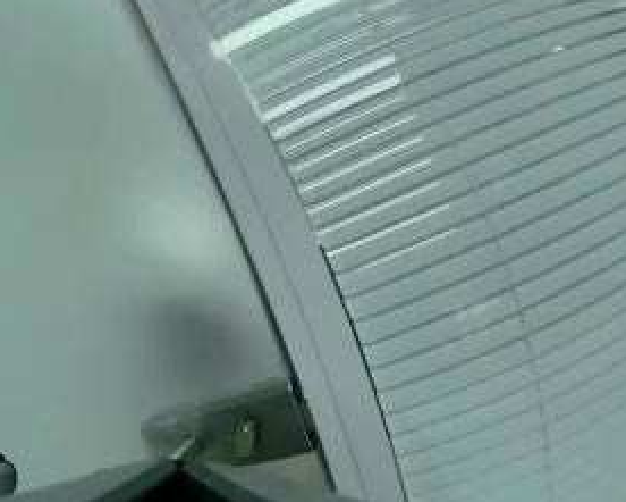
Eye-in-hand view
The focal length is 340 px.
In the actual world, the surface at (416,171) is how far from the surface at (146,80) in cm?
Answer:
roughly 29.2 cm
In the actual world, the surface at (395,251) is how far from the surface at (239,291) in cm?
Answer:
roughly 14.5 cm
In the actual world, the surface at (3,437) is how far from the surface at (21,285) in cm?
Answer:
roughly 24.0 cm
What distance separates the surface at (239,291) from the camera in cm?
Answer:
roughly 31.9 cm
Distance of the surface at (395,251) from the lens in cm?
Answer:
roughly 31.1 cm
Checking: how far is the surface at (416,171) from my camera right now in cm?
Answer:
roughly 31.5 cm
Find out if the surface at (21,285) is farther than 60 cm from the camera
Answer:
no
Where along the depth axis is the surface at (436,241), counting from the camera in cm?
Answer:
roughly 31.1 cm
